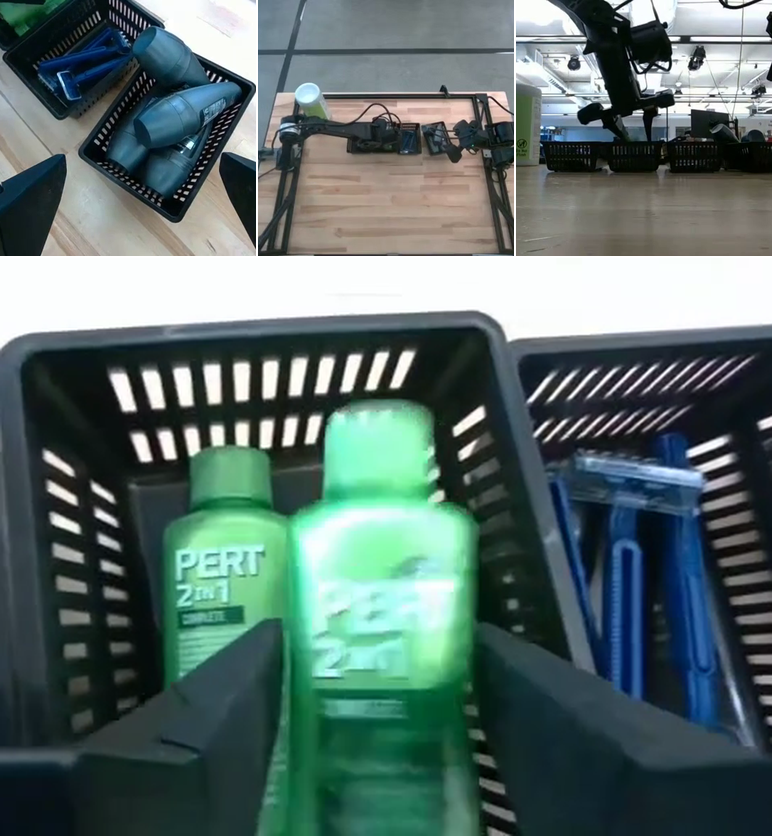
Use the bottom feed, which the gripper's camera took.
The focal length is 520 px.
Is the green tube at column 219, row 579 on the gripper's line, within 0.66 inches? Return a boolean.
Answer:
False
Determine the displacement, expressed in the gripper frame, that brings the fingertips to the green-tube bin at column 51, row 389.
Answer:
Left: 2.8 inches, up: 2.0 inches, forward: 1.0 inches
